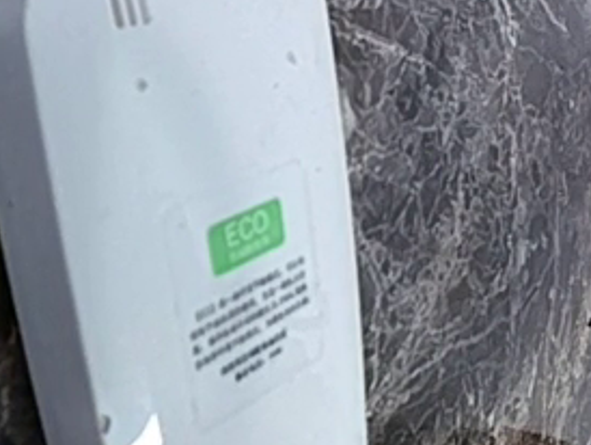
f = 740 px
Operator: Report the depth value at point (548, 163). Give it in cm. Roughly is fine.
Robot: 25 centimetres.
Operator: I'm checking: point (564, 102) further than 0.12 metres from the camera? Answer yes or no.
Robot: Yes.
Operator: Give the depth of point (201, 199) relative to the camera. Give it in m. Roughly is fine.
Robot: 0.09 metres.
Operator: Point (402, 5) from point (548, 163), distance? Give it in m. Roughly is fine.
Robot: 0.11 metres.
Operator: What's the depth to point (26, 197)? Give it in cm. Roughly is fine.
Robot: 8 centimetres.
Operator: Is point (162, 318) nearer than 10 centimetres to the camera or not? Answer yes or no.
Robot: Yes.
